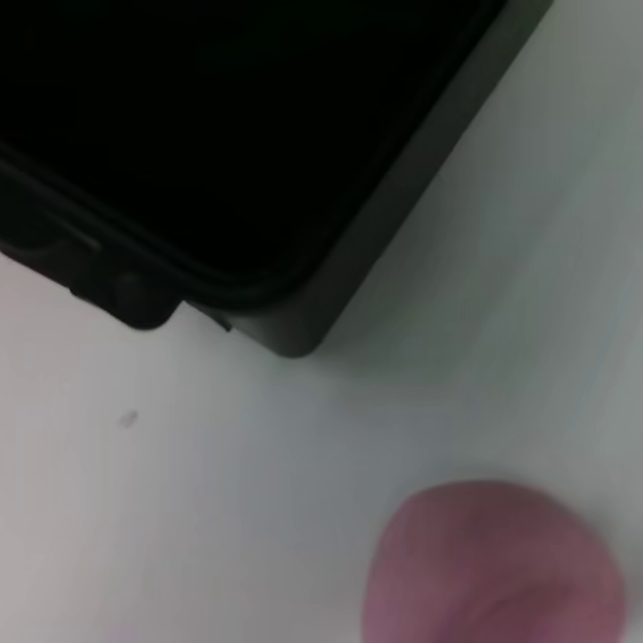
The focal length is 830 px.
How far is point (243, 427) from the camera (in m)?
0.25
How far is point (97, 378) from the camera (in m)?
0.26
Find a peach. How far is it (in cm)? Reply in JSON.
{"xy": [494, 569], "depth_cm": 22.9}
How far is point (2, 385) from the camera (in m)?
0.26
